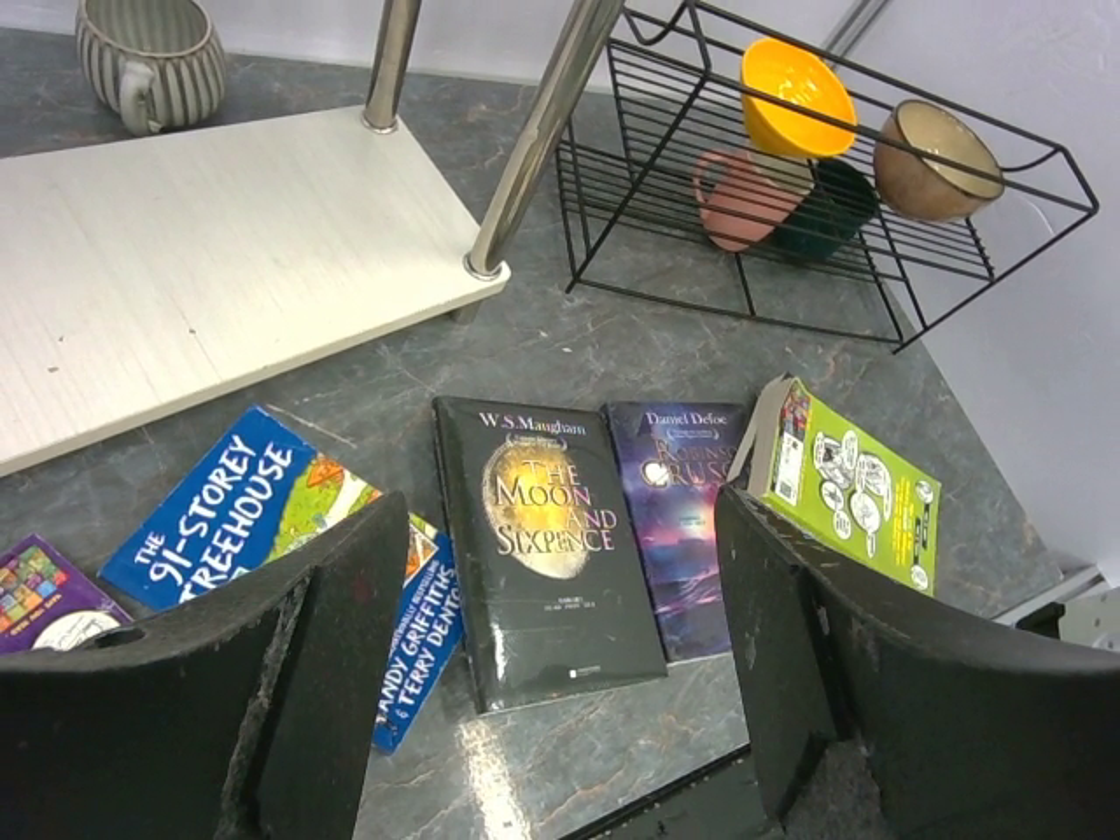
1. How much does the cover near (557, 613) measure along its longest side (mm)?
210 mm
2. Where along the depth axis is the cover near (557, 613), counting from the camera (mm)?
463 mm
